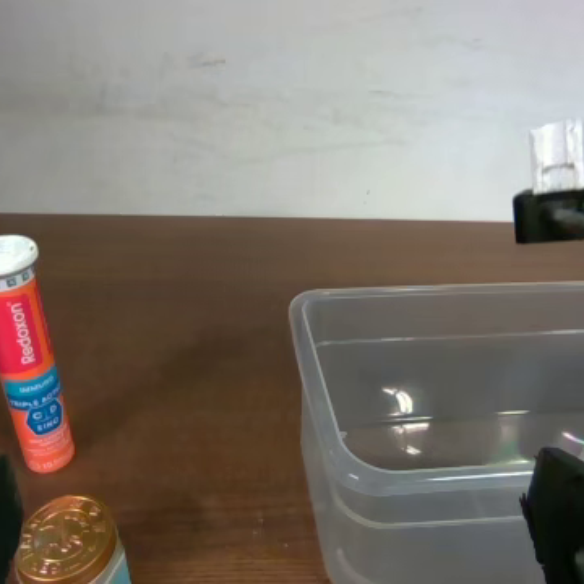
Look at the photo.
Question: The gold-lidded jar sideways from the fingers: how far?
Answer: 82 millimetres to the left

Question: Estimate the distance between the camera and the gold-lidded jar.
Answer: 208 millimetres

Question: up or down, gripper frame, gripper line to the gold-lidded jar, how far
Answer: 111 millimetres down

